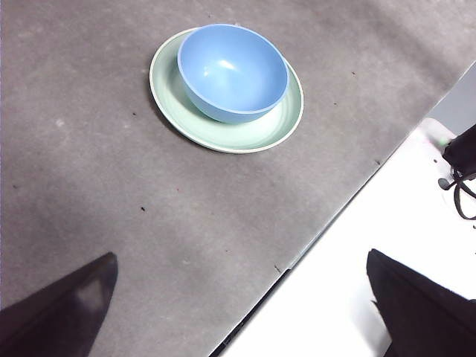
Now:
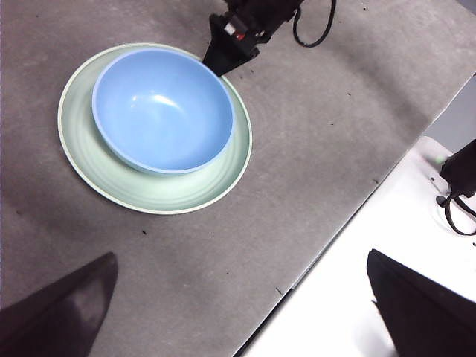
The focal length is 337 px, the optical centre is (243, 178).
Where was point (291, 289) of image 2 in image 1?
[288, 270]
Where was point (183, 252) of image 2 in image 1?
[182, 229]
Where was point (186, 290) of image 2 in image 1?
[185, 267]
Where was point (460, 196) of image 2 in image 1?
[464, 181]
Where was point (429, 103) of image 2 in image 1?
[434, 83]
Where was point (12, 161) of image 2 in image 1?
[7, 134]
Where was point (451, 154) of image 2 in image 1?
[454, 136]
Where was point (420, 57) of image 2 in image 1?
[427, 37]
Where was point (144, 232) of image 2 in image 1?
[143, 208]
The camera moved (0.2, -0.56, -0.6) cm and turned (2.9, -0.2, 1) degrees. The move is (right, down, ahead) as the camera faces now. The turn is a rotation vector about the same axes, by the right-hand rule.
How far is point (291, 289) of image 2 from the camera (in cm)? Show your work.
In image 1: (288, 270)
Lens distortion: small
Corrected for the turn = (288, 270) rotated by (-2.9, 0.2, -1) degrees = (292, 288)
Parallax in x = 292 - 291 = 1 px, too small to triangulate
Estimated depth ≈ 37.5 cm
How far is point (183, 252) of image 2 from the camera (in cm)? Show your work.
In image 1: (182, 229)
Lens distortion: small
Corrected for the turn = (182, 229) rotated by (-2.9, 0.2, -1) degrees = (184, 248)
Parallax in y = 248 - 252 = -4 px, too small to triangulate
Estimated depth ≈ 36.1 cm
